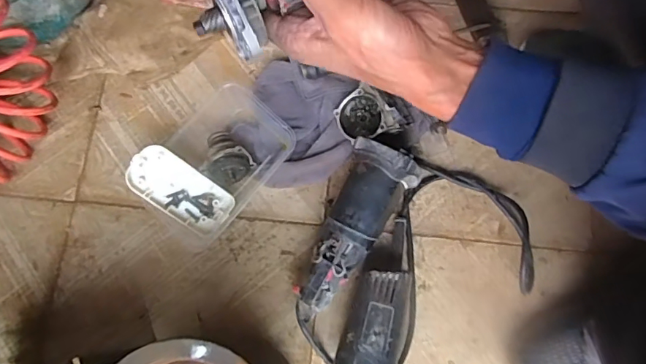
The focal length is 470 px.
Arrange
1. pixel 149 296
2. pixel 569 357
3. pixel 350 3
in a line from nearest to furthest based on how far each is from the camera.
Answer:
pixel 350 3 < pixel 569 357 < pixel 149 296

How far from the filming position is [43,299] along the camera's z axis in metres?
0.538

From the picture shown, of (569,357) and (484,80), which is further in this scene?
(569,357)

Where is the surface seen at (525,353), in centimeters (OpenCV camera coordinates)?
(20.5, 17.3, 47.4)

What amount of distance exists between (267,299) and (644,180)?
0.385 m

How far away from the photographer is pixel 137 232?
1.813 ft

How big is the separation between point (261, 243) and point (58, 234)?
0.244m

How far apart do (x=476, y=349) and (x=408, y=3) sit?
376 mm

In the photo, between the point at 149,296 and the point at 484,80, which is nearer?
the point at 484,80

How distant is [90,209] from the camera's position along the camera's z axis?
1.845ft

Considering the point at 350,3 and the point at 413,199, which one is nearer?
the point at 350,3

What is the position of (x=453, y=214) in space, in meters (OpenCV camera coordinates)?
(0.152, 0.038, 0.545)

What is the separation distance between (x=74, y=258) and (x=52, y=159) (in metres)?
0.128

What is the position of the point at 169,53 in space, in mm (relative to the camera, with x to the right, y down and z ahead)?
(-193, -162, 592)

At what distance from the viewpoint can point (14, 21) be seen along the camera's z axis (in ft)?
1.789

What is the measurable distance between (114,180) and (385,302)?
0.353m

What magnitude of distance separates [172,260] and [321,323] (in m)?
0.187

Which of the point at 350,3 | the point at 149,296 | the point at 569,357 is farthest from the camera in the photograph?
the point at 149,296

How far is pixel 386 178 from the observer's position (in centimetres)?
48.9

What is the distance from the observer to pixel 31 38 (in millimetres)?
525

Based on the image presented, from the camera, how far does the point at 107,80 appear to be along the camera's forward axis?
0.599m

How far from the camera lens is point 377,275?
1.586 feet

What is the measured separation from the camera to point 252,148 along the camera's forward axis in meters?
0.558
